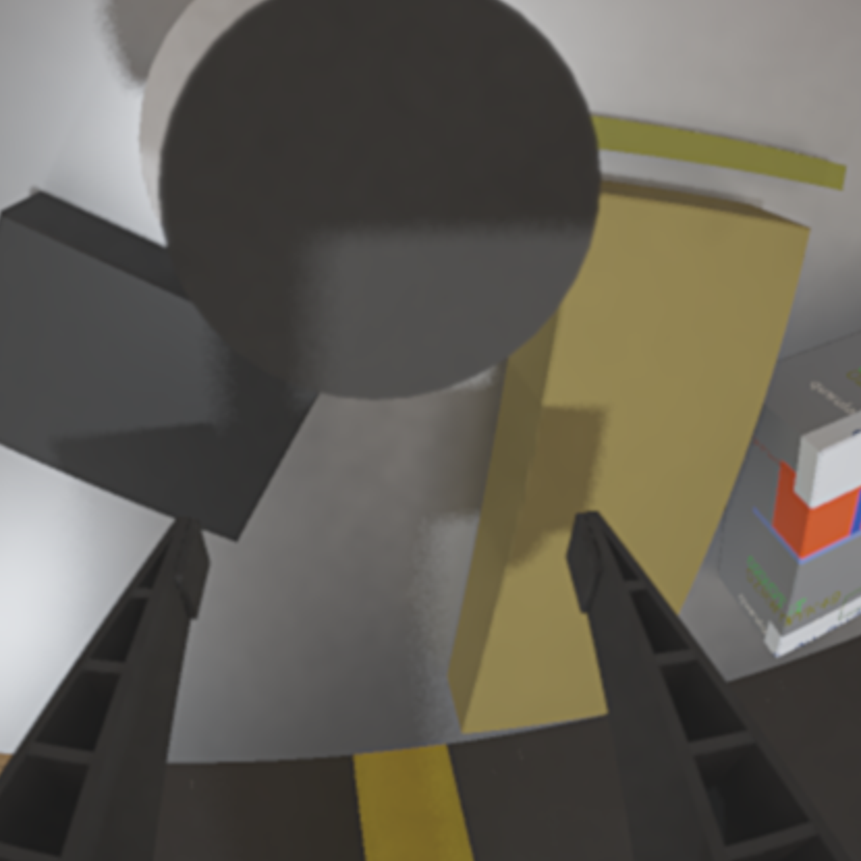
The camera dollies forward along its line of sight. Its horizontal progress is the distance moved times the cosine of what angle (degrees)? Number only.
58
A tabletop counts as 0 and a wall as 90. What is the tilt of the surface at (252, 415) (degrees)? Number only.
0
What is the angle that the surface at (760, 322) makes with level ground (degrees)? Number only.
0
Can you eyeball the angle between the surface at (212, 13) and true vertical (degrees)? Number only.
26
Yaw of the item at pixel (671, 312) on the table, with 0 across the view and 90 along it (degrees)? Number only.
84
